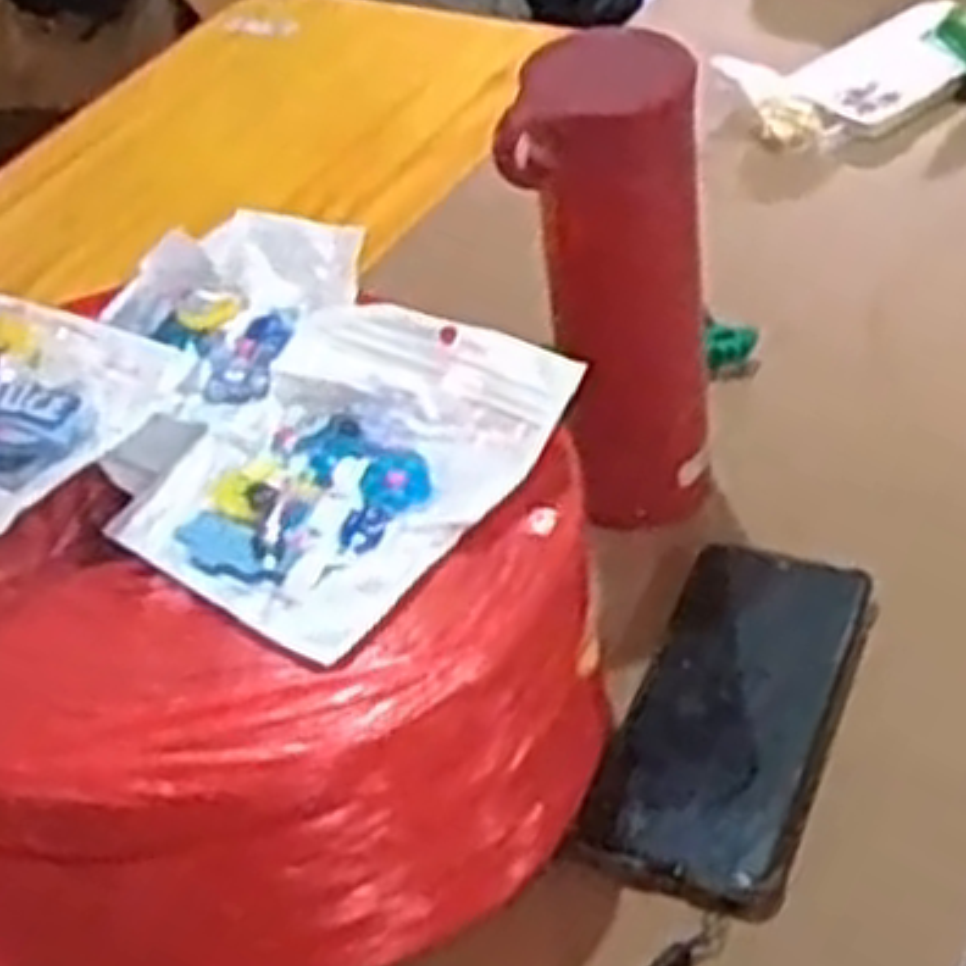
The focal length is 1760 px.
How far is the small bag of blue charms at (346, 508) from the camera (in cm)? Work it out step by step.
Opposite edges: (496, 332), (226, 616)
Physical span parallel to the image plane ≈ 13.8 cm
Apparent span = sqrt((496 - 226)^2 + (616 - 332)^2) = 392 px
Depth = focal length * physical span / apparent span = 1760 * 13.8 / 392 = 62.0 cm
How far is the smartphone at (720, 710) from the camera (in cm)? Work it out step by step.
Opposite edges: (779, 552), (668, 896)
Physical span parallel to the image plane ≈ 14.0 cm
Apparent span = sqrt((779 - 668)^2 + (896 - 552)^2) = 361 px
Depth = focal length * physical span / apparent span = 1760 * 14.0 / 361 = 68.3 cm
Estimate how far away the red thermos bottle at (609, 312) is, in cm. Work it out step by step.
Opposite edges: (593, 28), (615, 530)
Physical span parallel to the image plane ≈ 20.4 cm
Apparent span = sqrt((615 - 593)^2 + (530 - 28)^2) = 502 px
Depth = focal length * physical span / apparent span = 1760 * 20.4 / 502 = 71.5 cm
